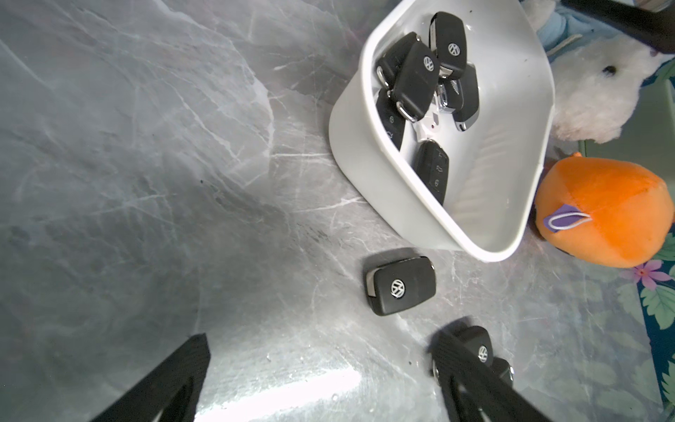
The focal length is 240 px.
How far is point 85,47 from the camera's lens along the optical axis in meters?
0.126

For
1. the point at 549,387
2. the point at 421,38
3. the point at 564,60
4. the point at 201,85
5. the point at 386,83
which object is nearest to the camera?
the point at 201,85

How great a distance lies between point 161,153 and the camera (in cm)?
13.4

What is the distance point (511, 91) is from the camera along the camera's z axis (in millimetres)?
267

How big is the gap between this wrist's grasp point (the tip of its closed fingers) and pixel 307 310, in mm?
65

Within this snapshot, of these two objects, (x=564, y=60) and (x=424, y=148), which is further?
(x=564, y=60)

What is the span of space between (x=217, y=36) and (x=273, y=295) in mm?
166

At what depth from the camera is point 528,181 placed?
0.194 m

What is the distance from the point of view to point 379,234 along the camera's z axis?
19.5 cm

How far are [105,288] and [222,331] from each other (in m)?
0.060

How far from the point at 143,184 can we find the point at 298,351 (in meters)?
0.130

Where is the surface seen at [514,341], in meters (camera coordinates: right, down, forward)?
(0.204, 0.131, 0.254)

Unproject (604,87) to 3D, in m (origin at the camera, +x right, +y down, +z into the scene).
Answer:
(0.346, -0.145, 0.292)

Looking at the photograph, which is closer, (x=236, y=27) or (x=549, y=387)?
(x=236, y=27)

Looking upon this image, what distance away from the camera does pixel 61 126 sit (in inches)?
4.59

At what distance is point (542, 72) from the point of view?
0.247m

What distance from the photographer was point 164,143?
13.5 centimetres

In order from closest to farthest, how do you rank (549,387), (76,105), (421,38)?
(76,105)
(421,38)
(549,387)

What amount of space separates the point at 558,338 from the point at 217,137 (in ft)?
1.431

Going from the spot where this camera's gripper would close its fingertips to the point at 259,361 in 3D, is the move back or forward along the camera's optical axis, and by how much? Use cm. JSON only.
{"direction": "forward", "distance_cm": 4.5}

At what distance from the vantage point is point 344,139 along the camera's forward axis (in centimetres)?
15.8

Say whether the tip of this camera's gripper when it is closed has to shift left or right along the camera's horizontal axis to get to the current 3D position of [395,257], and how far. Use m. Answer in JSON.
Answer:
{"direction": "right", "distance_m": 0.059}

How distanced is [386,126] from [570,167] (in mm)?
258

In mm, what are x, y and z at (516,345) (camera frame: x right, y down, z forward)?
(207, 135, 255)

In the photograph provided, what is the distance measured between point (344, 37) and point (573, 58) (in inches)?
13.05

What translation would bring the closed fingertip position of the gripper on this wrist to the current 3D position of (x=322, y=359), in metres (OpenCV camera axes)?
(-0.003, 0.041, 0.062)

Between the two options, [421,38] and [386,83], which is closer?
[386,83]
